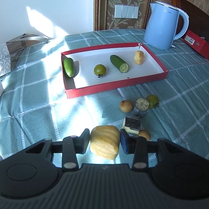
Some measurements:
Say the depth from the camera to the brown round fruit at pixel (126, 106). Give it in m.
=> 0.265m
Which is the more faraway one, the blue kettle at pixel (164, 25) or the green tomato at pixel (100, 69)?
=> The blue kettle
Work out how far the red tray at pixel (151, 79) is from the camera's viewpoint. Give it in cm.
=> 33.3cm
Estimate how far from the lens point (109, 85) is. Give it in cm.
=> 29.4cm
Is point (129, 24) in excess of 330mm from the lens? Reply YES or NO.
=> YES
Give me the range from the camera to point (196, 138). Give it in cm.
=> 24.3cm
